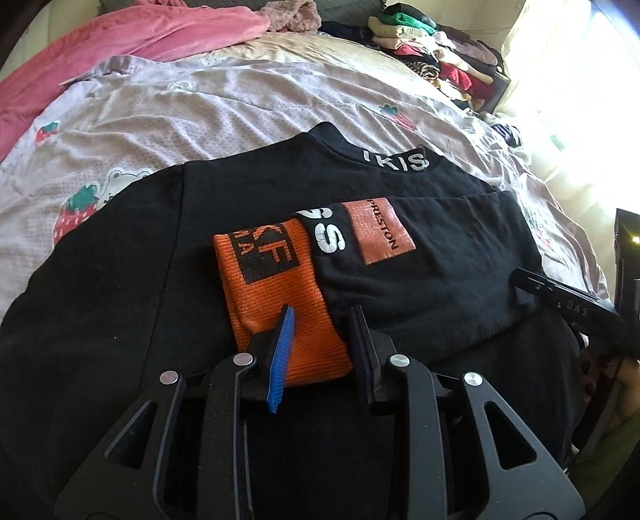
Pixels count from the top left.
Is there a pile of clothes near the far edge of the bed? Yes, a stack of folded clothes in various colours sits toward the back right.
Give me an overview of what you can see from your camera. A black long-sleeved top with white lettering is laid out on a bed, with one sleeve folded across it. Black gripper jaws reach in from the bottom, and another gripper is at the right. Behind are pink fabric, a stack of folded clothes and a bright curtained window.
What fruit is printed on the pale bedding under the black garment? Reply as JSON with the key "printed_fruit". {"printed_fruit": "strawberry"}
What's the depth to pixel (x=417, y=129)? About 12.2 inches
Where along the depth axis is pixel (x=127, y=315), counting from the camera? About 3.4 inches
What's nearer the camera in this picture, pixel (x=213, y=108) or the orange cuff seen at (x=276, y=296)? The orange cuff seen at (x=276, y=296)
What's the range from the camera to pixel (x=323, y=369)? About 4.0 inches
